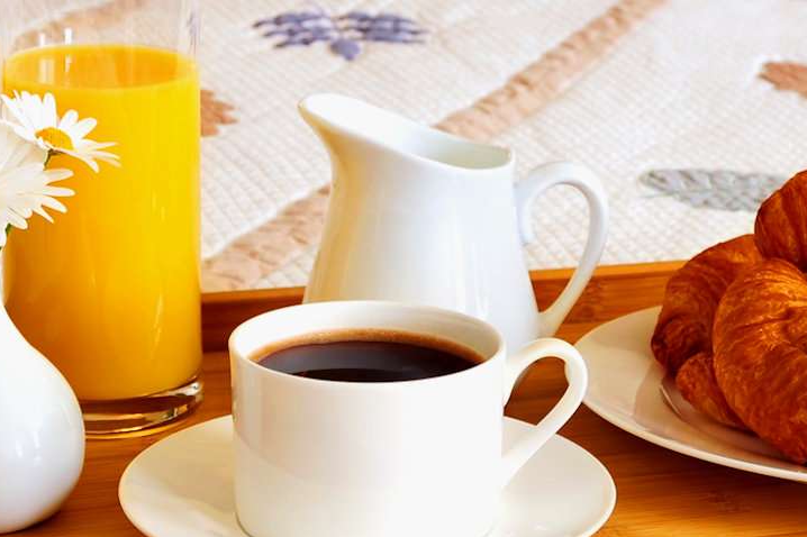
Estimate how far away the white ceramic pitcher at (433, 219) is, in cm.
70.3
